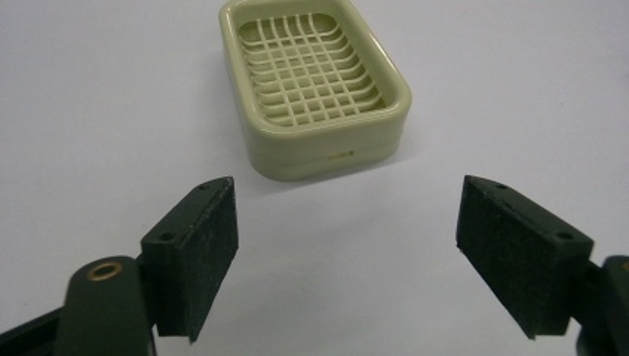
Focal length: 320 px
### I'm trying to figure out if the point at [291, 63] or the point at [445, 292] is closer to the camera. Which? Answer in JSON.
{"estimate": "point at [445, 292]"}

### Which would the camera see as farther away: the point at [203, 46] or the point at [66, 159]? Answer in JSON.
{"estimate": "point at [203, 46]"}

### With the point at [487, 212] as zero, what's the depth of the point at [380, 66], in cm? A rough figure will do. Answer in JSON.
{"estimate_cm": 9}

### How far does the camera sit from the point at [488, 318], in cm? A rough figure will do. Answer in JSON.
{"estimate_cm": 13}

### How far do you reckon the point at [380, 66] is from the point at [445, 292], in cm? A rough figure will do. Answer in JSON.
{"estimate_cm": 12}

